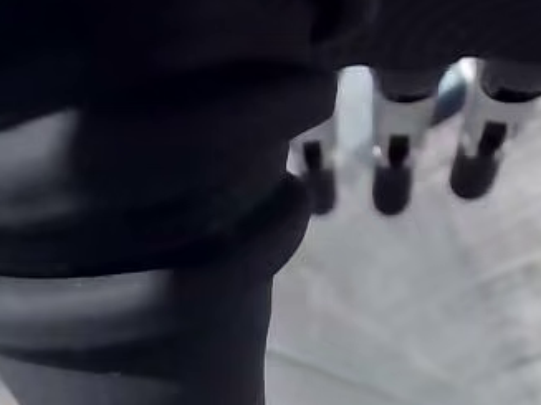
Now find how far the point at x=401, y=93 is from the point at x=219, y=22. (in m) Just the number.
0.087
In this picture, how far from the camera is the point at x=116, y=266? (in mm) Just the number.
61
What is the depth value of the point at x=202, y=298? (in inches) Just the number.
2.5
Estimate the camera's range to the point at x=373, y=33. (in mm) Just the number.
83
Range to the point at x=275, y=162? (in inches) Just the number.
2.6
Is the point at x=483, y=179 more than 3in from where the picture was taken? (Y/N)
Y
